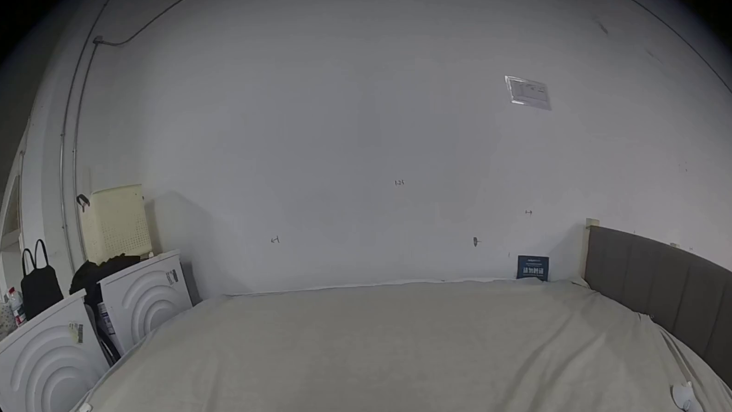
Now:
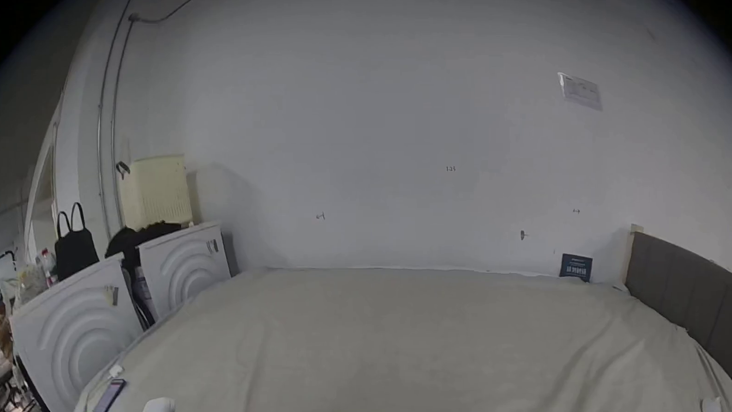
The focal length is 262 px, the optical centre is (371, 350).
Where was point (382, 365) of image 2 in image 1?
[330, 389]
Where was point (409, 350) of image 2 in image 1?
[357, 371]
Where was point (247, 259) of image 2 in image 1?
[206, 287]
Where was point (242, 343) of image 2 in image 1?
[200, 376]
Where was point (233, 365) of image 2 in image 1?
[191, 399]
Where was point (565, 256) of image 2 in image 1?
[520, 258]
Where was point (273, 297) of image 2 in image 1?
[230, 326]
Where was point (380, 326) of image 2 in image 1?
[330, 349]
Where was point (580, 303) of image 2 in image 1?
[536, 304]
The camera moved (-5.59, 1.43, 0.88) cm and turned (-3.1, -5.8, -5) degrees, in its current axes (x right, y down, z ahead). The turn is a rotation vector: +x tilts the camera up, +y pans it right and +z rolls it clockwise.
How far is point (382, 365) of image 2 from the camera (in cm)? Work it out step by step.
In image 1: (330, 389)
Lens distortion: small
Corrected for the turn = (330, 389) rotated by (3.1, 5.8, 5) degrees = (354, 372)
Parallax in x = 354 - 382 = -28 px
Pixels from centre = 354 - 371 = -17 px
Depth = (focal length × move right - pixels from centre × move ahead) / parallax = (262 × (-5.59) - (-17) × 0.88) / (-28) = (-1464.58 - (-14.96)) / (-28) = -1449.62 / (-28) = 51.8 cm
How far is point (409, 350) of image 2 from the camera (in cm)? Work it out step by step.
In image 1: (357, 371)
Lens distortion: small
Corrected for the turn = (357, 371) rotated by (3.1, 5.8, 5) degrees = (382, 357)
Parallax in x = 382 - 409 = -27 px
Pixels from centre = 382 - 371 = 11 px
Depth = (focal length × move right - pixels from centre × move ahead) / parallax = (262 × (-5.59) - 11 × 0.88) / (-27) = (-1464.58 - 9.68) / (-27) = -1474.26 / (-27) = 54.6 cm
